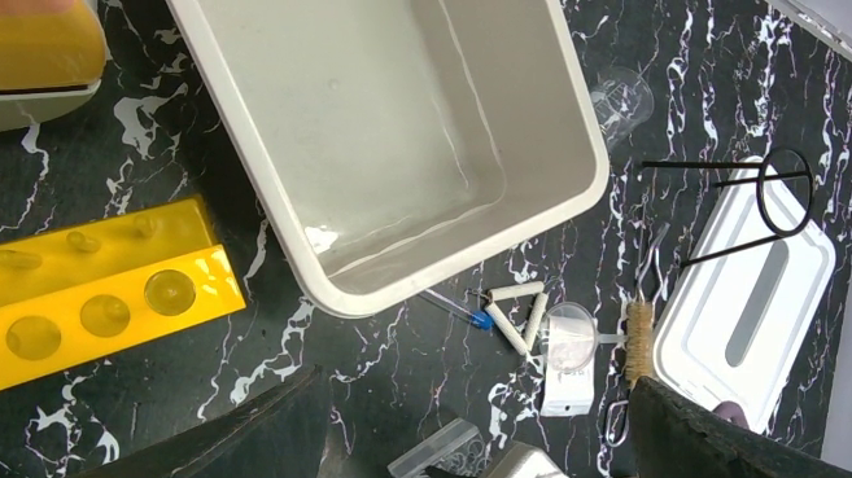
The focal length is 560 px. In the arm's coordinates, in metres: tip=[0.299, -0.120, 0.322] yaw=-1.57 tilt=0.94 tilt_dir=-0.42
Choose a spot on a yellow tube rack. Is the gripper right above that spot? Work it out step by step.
Yellow tube rack: pixel (60, 297)
Where the gripper would land: (277, 322)
Error right in the picture ≈ -0.119 m
Error up in the picture ≈ 0.021 m
Picture right, in the arm's axes = (cos(yaw), sin(yaw)) = (cos(-1.57), sin(-1.57)) = (0.001, -1.000)
Picture up, in the arm's axes = (-sin(yaw), cos(yaw)) = (1.000, 0.001)
Move = error right × picture right + error up × picture up = -0.119 × (0.001, -1.000) + 0.021 × (1.000, 0.001) = (0.021, 0.119) m
Goal = tip + move = (0.299, -0.120) + (0.021, 0.119) = (0.320, -0.001) m
Distance to move = √(0.021² + 0.119²) = 0.121 m
Lined up (within 0.02 m)? 0.121 ≥ 0.02, so no
